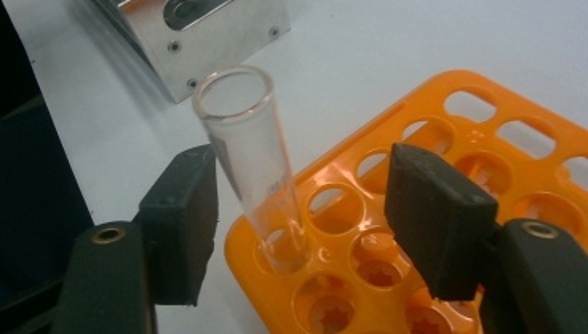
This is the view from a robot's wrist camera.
Relative to the camera, the orange plastic rack located at <454, 143> sits at a depth of 0.13 metres.
The distance from the camera to the point at <163, 75> is 0.22 metres.
The distance separating the orange plastic rack located at <454, 143> and the point at <430, 149> is roughly 0.01 metres.
The point at <451, 192> has a depth from the camera of 0.07 metres.
From the lens, the point at <254, 264> is about 0.11 metres away.
Checking the point at <417, 318> against the point at <460, 237>, the one with less depth is the point at <460, 237>.
The point at <430, 149> has a depth from the camera of 0.13 metres.
The camera depth at the point at <392, 29> is 0.24 metres.
